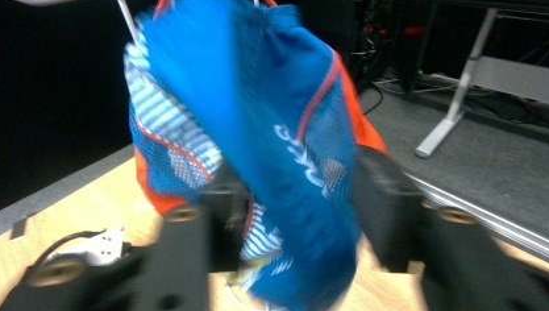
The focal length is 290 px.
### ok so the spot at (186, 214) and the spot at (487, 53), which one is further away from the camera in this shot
The spot at (487, 53)

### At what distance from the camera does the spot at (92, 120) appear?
1.21 meters

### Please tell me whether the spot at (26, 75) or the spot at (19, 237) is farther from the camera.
The spot at (26, 75)

